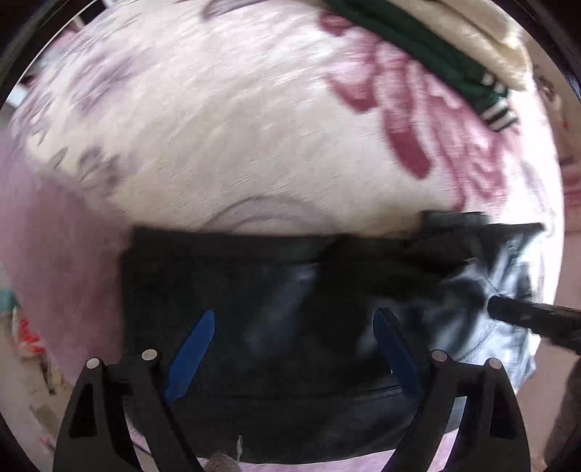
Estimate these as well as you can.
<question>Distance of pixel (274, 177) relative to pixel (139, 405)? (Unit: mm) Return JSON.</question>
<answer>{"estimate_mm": 181}</answer>
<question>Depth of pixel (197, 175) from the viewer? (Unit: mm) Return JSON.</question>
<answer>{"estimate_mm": 176}</answer>
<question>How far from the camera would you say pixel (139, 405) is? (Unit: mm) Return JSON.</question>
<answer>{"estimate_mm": 40}</answer>
